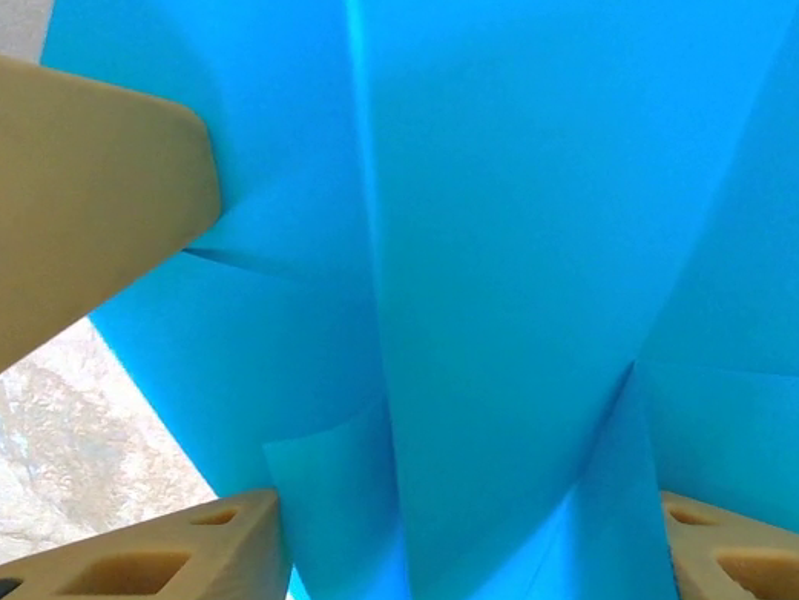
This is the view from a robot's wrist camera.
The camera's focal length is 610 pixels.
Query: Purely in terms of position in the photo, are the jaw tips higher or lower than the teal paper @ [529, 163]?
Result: lower
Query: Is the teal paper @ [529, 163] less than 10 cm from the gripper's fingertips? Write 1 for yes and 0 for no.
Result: 1
